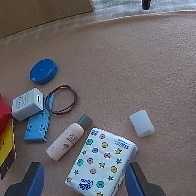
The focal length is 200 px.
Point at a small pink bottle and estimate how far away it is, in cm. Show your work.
Position in the image: (66, 142)
Endpoints: (50, 156), (89, 117)
Size in the image = sqrt((89 - 50)^2 + (156 - 117)^2) = 55 px
Real size ≈ 7.0 cm
Depth = focal length * real size / size in the image = 200 * 7.0 / 55 = 25.5 cm
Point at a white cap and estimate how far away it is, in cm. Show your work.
Position in the image: (142, 123)
Endpoints: (136, 112), (148, 136)
Size in the image = sqrt((148 - 136)^2 + (136 - 112)^2) = 27 px
Real size ≈ 3.2 cm
Depth = focal length * real size / size in the image = 200 * 3.2 / 27 = 23.7 cm
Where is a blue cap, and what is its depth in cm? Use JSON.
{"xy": [43, 72], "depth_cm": 32.8}
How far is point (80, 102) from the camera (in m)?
0.286
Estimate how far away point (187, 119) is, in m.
0.215
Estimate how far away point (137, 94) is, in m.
0.256
